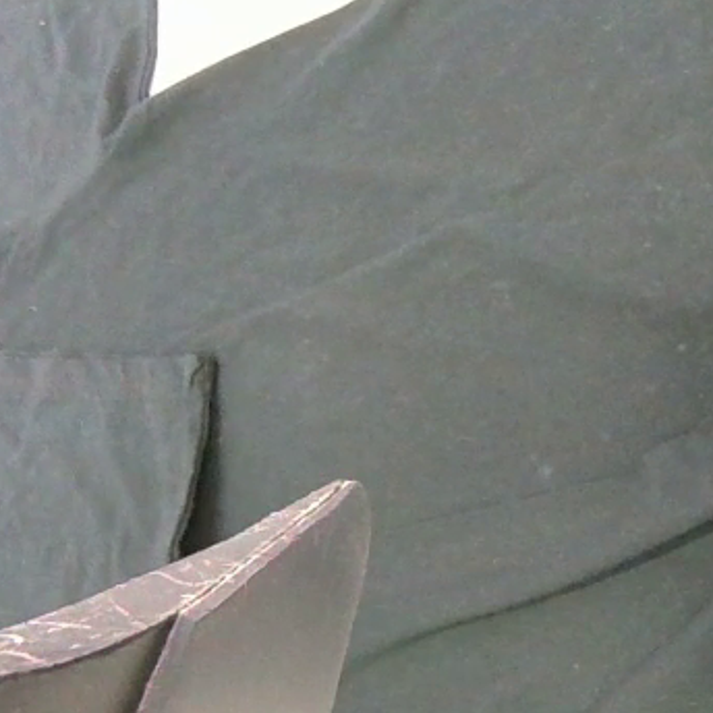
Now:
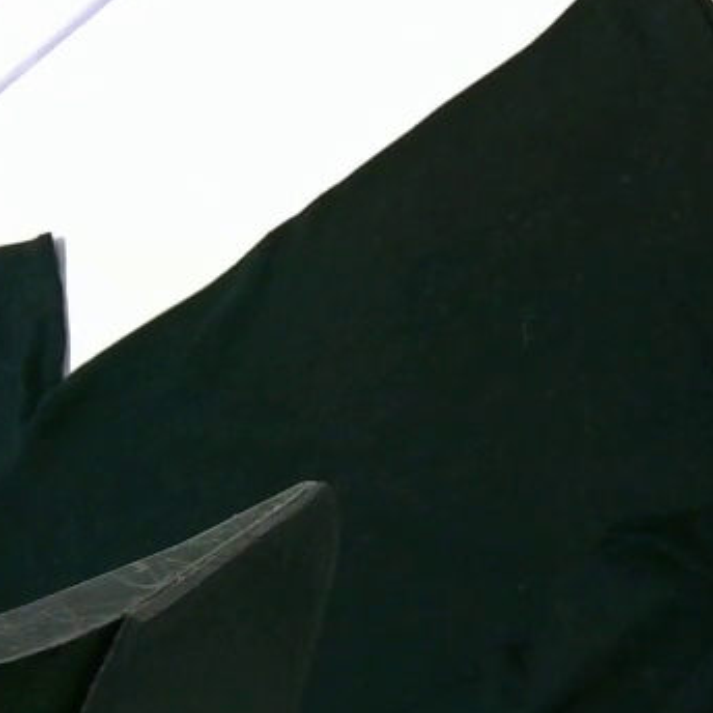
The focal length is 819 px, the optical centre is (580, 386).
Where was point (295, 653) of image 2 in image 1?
on the gripper
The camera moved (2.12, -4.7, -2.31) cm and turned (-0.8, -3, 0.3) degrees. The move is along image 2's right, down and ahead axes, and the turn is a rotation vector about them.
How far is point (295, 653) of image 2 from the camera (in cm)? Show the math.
Same point in image 1: it moves with the camera, so can't triangulate
Depth by eye ≈ 13.0 cm
